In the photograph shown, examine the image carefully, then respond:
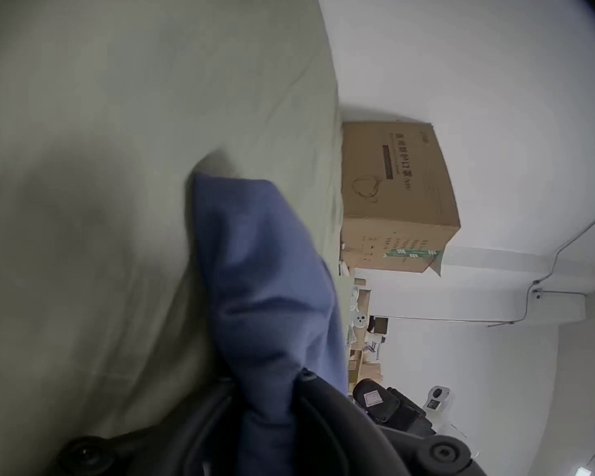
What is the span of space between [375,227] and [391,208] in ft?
0.33

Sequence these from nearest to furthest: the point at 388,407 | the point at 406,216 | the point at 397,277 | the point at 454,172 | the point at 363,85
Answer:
1. the point at 388,407
2. the point at 406,216
3. the point at 363,85
4. the point at 454,172
5. the point at 397,277

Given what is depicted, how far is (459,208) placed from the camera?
5.144 feet

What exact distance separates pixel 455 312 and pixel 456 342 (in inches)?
16.29

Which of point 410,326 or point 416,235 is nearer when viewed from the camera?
point 416,235

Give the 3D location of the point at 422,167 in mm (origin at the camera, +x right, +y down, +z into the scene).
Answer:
(555, -323, 931)

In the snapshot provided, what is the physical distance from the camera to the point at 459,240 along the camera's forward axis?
1.98 m

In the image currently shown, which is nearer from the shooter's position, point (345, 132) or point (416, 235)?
point (416, 235)

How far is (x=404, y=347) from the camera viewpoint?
8.646 ft

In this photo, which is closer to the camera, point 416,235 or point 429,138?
point 416,235

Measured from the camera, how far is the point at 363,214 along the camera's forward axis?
876mm

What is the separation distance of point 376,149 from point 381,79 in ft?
1.10

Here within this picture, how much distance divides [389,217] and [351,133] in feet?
1.63

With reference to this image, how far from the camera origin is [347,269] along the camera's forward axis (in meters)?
1.32

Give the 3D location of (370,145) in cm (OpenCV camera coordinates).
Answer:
(35.0, -43.8, 102.8)

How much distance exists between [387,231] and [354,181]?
0.25 meters

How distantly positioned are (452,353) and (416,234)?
2.73 meters

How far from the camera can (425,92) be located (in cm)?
87.6

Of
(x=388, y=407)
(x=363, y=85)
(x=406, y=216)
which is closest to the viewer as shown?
(x=388, y=407)

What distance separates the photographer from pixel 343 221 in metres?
0.90

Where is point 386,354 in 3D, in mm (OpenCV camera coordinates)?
(1188, 1448, 2626)

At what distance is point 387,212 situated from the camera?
0.86m

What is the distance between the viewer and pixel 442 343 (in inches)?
100.74
